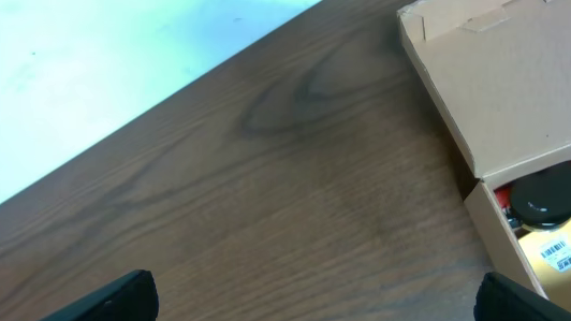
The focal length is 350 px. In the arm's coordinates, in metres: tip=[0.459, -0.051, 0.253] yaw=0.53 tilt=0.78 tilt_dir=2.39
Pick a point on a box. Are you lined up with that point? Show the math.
Box: pixel (528, 44)
Going straight down, the gripper lands at: (383, 276)
Gap right in the image ≈ 0.125 m
Gap up in the image ≈ 0.175 m
Image right, in the arm's axes = (cos(yaw), sin(yaw)) = (cos(0.53), sin(0.53)) = (0.863, 0.506)
Image up, in the arm's axes = (-sin(yaw), cos(yaw)) = (-0.506, 0.863)
Move = gap right × image right + gap up × image up = 0.125 × (0.863, 0.506) + 0.175 × (-0.506, 0.863) = (0.019, 0.214) m
Goal = tip + move = (0.459, -0.051) + (0.019, 0.214) = (0.478, 0.163) m
Distance to move = √(0.019² + 0.214²) = 0.215 m
Lined up (within 0.02 m)? 0.215 ≥ 0.02, so no
